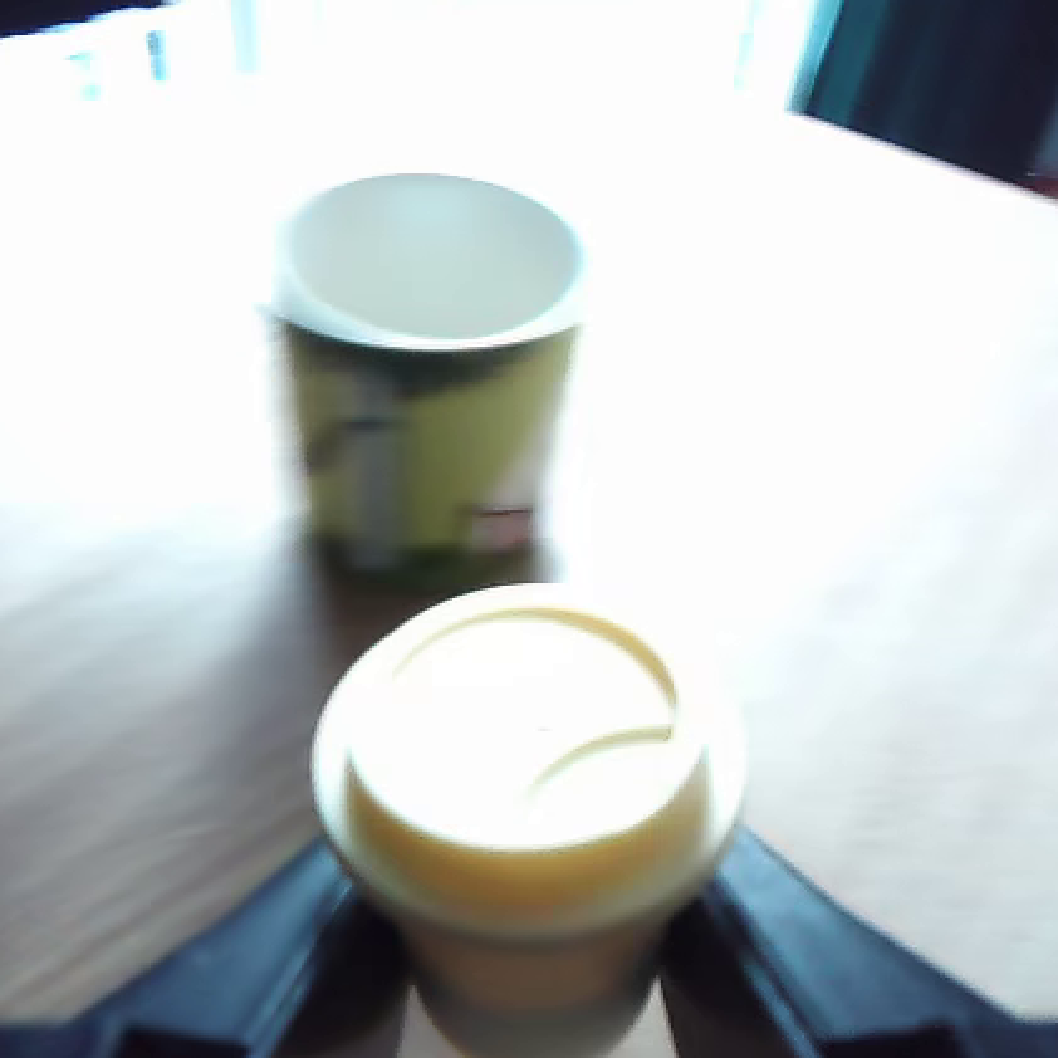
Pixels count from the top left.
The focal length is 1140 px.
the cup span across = 0.063 m
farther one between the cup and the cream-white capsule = the cup
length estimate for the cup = 0.100 m
